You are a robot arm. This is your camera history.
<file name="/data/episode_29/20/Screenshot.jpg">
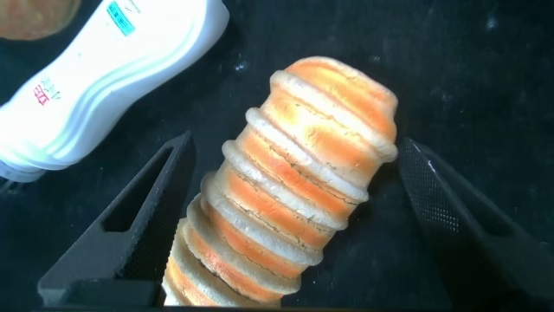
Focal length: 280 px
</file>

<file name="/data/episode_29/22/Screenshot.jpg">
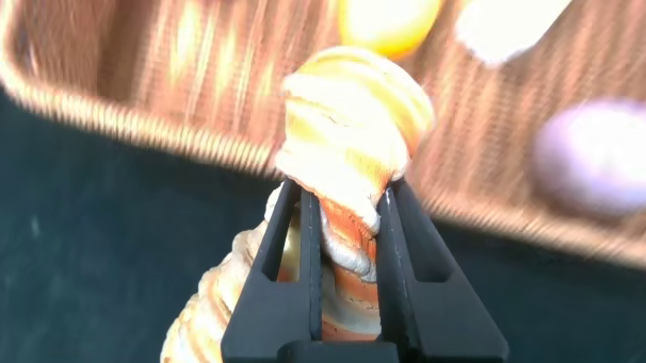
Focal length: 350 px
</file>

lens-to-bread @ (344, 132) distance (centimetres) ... 10
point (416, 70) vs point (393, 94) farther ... point (416, 70)
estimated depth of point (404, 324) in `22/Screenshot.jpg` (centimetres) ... 7
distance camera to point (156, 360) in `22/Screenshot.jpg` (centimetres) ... 22
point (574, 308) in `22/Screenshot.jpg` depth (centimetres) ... 24
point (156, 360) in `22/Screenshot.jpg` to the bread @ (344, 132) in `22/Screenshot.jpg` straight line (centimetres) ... 21
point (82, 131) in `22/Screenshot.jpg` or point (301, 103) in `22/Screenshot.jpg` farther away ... point (82, 131) in `22/Screenshot.jpg`
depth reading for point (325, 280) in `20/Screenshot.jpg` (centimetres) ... 14
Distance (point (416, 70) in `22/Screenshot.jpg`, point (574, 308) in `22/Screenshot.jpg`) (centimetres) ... 20
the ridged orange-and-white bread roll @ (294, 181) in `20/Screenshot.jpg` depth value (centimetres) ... 11
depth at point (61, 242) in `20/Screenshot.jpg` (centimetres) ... 17
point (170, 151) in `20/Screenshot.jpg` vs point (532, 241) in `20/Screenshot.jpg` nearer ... point (532, 241) in `20/Screenshot.jpg`
